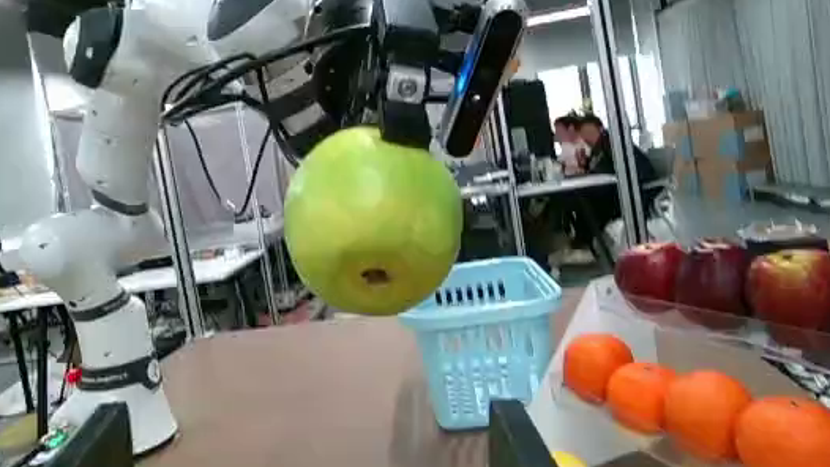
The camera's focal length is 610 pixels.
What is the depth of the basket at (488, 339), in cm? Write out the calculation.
Actual span ≈ 19.4 cm
Edges: (421, 363), (555, 315)
Span in the image = √((555 − 421)² + (363 − 315)²) = 142 px
Depth = focal length × actual span / span in the image = 610 × 19.4 / 142 = 83.3 cm
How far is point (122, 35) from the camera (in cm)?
72.3
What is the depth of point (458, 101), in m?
0.394
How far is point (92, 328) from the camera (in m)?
0.873
